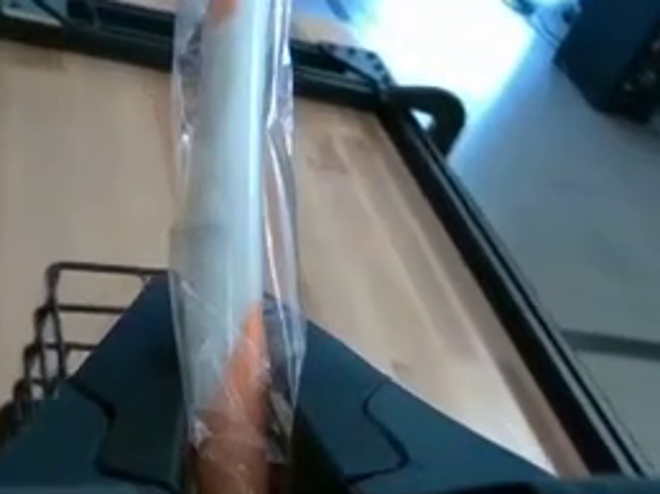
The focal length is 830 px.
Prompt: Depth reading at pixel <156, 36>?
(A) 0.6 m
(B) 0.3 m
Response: (A) 0.6 m

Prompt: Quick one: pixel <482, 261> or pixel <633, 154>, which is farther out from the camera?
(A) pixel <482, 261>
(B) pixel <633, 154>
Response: (B) pixel <633, 154>

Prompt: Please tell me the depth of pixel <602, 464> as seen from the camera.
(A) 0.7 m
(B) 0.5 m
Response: (B) 0.5 m

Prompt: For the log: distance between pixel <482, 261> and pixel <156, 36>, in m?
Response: 0.3 m.

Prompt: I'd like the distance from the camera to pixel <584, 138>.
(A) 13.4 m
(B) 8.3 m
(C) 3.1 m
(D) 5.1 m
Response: (C) 3.1 m

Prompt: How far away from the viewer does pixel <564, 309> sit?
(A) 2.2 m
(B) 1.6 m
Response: (A) 2.2 m

